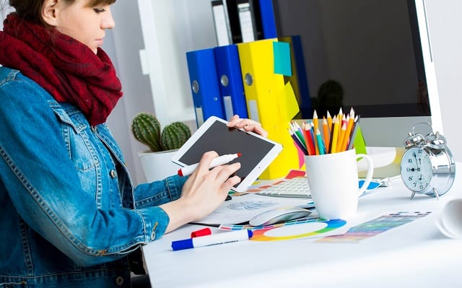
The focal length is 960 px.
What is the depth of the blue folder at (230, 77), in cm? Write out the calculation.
Edges: (229, 44), (240, 117)
Actual size across the view ≈ 15.5 cm
Apparent size = √((240 - 229)² + (117 - 44)²) = 74 px
Distance = focal length × actual size / apparent size = 960 × 15.5 / 74 = 201.1 cm
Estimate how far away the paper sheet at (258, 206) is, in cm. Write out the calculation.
Edges: (194, 222), (312, 203)
Actual size across the view ≈ 20.1 cm
Apparent size = √((312 - 194)² + (222 - 203)²) = 120 px
Distance = focal length × actual size / apparent size = 960 × 20.1 / 120 = 160.8 cm
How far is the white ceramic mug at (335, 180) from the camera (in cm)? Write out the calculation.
Edges: (340, 152), (340, 218)
Actual size across the view ≈ 9.9 cm
Apparent size = 218 - 152 = 66 px
Distance = focal length × actual size / apparent size = 960 × 9.9 / 66 = 144.0 cm
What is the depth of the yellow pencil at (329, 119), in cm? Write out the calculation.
Edges: (328, 110), (330, 130)
Actual size across the view ≈ 3.0 cm
Apparent size = √((330 - 328)² + (130 - 110)²) = 20 px
Distance = focal length × actual size / apparent size = 960 × 3.0 / 20 = 144.0 cm
